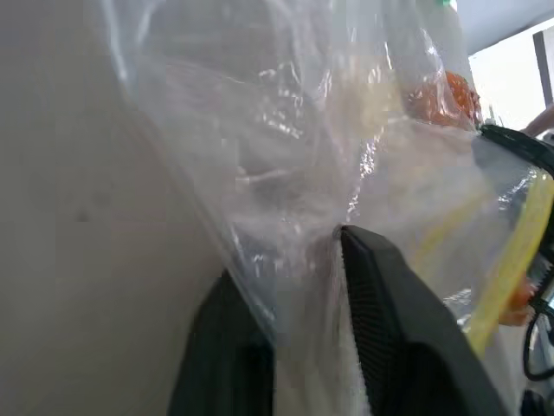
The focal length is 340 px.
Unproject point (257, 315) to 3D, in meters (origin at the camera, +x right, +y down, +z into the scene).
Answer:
(-0.004, 0.022, 0.071)

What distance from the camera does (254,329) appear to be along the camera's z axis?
0.211 ft

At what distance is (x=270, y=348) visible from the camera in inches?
2.49

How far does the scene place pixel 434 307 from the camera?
0.216 feet

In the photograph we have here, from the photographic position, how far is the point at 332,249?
9.5cm

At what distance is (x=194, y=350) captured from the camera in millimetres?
62

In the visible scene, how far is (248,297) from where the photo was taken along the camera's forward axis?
0.07 meters

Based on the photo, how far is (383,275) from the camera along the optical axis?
7.0 centimetres

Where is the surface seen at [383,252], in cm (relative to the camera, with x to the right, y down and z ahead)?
(2.4, 0.9, 7.7)

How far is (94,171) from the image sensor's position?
0.08m

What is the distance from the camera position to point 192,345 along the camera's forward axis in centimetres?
6.3
